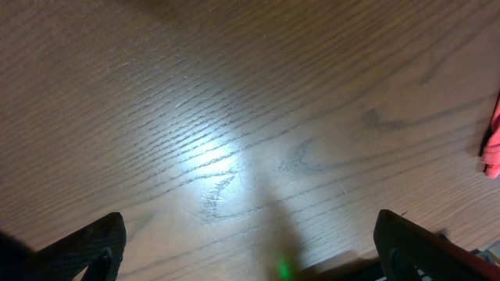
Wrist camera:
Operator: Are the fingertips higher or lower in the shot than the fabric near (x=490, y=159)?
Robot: lower
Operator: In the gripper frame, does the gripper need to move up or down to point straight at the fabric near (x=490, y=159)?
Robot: down
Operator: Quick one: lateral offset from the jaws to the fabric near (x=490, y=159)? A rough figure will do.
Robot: 24 cm to the right
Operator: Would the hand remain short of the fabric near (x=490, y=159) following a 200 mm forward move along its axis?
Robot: nope
